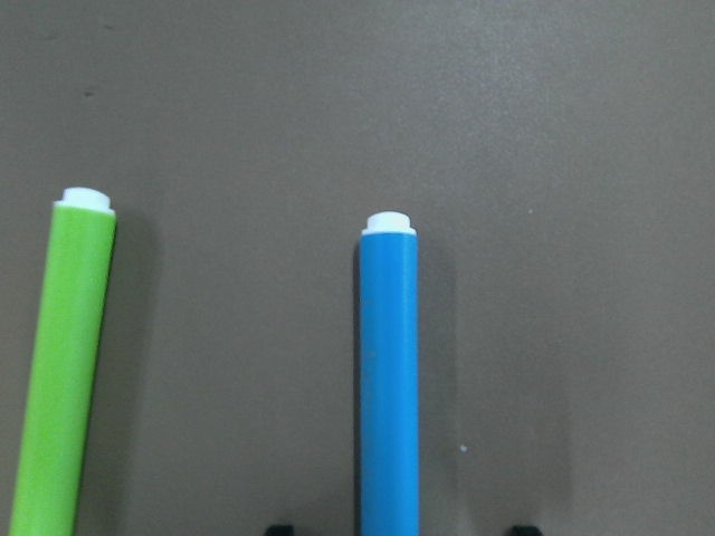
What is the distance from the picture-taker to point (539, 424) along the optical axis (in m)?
0.147

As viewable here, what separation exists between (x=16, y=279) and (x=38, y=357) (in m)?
0.027

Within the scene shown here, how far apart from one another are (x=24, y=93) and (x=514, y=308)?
15.7 centimetres

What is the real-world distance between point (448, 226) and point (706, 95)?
8.7 cm

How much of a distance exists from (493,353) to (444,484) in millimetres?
40

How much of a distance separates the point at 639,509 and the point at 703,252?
0.076 m

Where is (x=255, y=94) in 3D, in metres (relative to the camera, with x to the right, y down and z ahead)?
(-0.030, -0.051, 0.152)

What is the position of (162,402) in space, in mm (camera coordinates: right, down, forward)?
(-55, 39, 146)

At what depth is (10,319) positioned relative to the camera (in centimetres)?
14.7

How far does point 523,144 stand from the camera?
0.152m

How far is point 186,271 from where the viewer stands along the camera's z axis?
5.86 inches

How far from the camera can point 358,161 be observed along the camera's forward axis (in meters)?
0.151

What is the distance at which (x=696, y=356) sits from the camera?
14.9 cm

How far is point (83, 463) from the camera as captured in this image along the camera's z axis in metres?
0.144

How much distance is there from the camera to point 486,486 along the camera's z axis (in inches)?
5.75

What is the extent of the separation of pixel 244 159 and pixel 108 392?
77 mm

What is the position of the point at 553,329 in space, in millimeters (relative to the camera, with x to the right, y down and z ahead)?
(57, 18, 149)

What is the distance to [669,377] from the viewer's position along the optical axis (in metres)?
0.148
